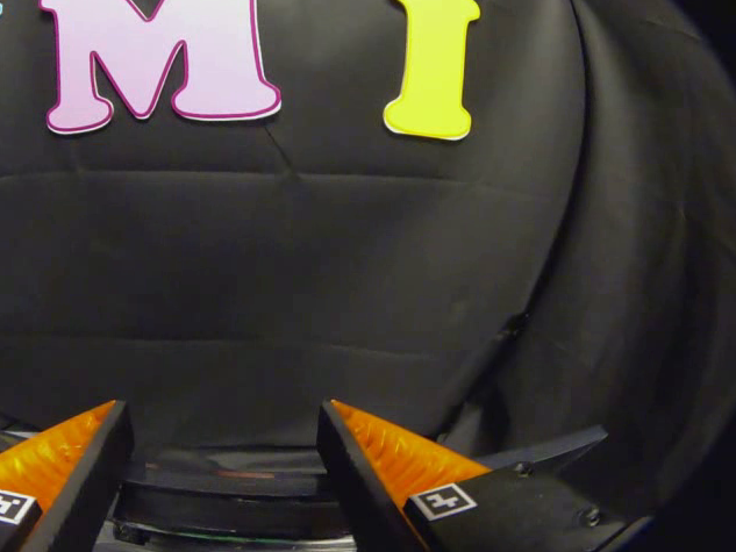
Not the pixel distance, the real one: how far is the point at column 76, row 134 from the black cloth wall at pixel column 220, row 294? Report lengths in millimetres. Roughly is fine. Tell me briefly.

Approximately 396 millimeters.

